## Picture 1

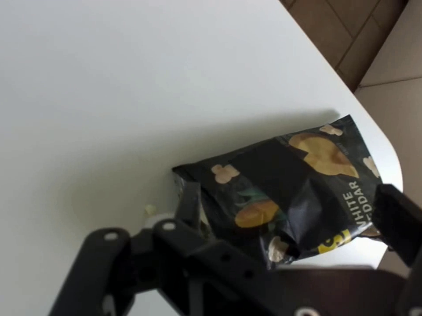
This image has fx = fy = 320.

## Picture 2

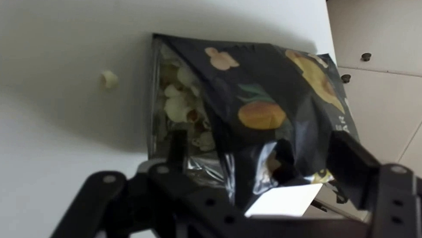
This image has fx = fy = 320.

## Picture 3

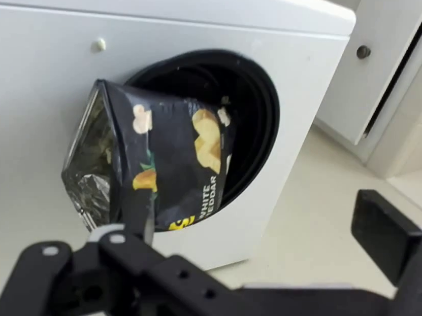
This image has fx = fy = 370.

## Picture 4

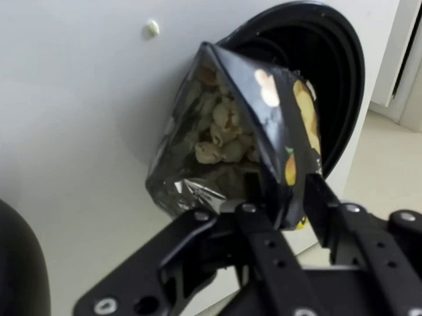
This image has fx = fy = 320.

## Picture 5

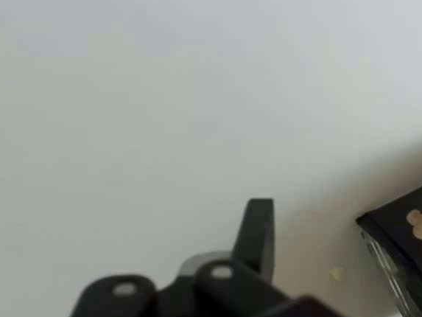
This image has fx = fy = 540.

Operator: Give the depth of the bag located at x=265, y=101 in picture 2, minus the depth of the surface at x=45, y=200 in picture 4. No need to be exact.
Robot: -62mm
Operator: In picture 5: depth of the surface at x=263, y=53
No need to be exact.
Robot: 271mm
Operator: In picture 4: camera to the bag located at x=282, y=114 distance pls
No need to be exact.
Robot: 154mm
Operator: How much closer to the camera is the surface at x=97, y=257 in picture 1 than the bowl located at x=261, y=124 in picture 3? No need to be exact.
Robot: 265mm
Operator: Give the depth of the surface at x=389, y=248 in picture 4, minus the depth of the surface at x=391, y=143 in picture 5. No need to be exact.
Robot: -192mm
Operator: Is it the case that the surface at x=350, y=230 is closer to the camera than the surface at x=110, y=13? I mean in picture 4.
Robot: yes
